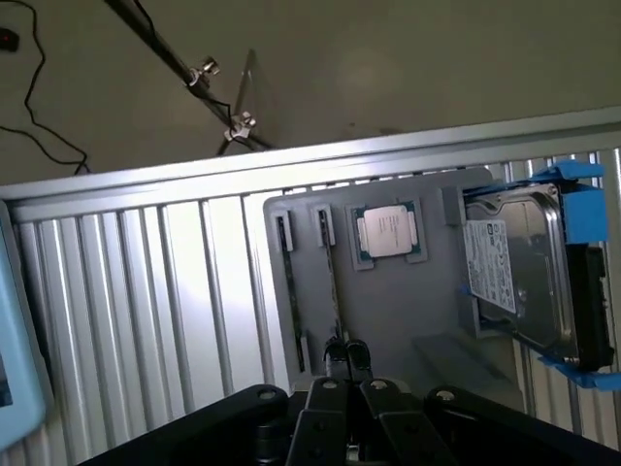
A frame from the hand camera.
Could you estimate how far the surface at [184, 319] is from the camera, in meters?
0.36
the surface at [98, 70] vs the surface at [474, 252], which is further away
surface at [98, 70]
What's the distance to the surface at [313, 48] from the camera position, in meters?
1.21
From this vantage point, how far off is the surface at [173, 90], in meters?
1.23
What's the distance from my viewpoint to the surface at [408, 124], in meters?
1.20
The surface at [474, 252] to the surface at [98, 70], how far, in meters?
1.36
